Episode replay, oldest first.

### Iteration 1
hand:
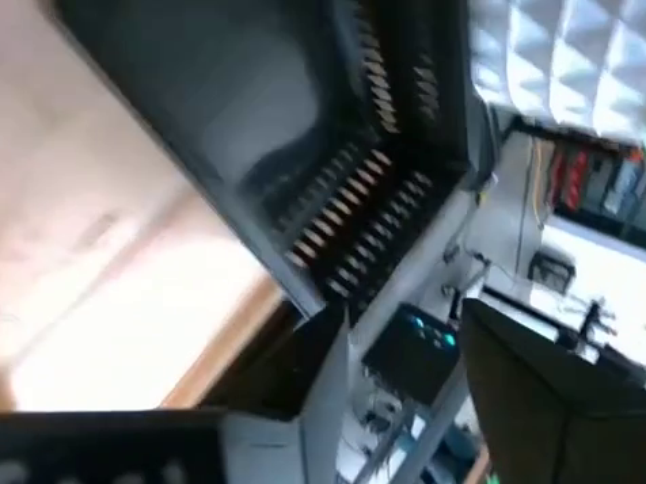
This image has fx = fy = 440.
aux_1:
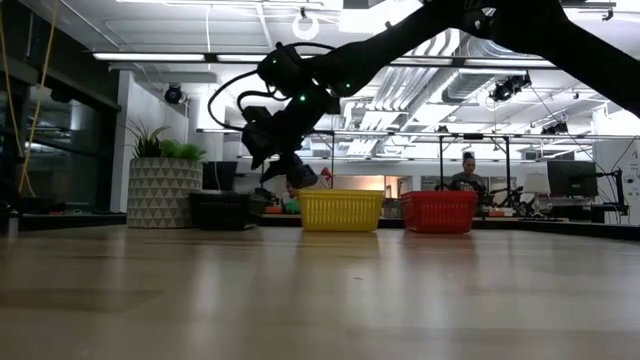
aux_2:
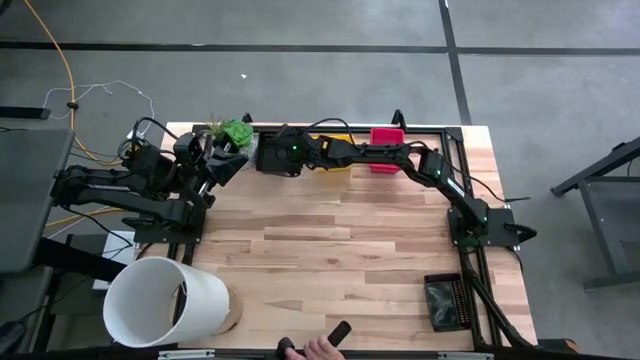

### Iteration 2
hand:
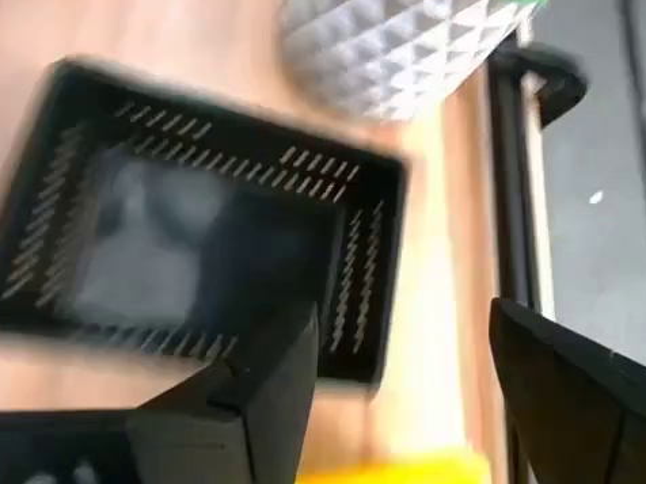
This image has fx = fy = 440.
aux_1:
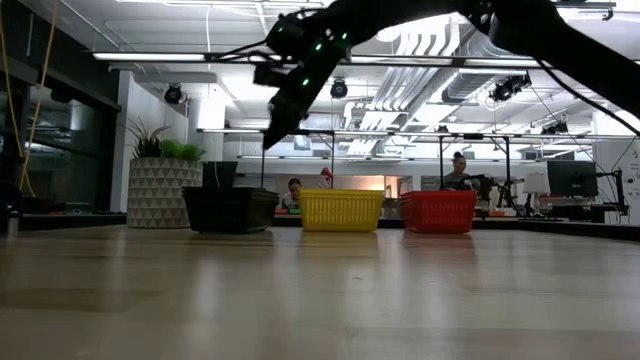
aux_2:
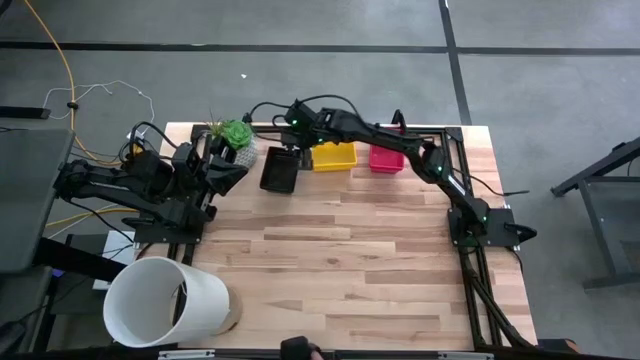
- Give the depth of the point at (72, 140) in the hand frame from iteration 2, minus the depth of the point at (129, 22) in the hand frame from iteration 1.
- 3.2 inches
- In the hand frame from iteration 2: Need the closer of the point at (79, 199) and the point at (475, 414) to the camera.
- the point at (79, 199)
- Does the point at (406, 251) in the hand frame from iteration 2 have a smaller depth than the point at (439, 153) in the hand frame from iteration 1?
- nope
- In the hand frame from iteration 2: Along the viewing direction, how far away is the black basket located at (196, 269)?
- 9.3 inches
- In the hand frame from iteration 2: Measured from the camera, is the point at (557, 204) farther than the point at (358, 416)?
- yep
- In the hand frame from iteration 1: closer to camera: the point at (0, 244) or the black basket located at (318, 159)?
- the point at (0, 244)
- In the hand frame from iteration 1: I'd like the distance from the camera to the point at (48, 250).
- 5.4 inches
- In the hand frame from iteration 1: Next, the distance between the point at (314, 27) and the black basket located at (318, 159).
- 2.3 inches
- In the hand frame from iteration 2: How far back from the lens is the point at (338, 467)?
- 9.2 inches
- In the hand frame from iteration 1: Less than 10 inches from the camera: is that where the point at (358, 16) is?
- yep
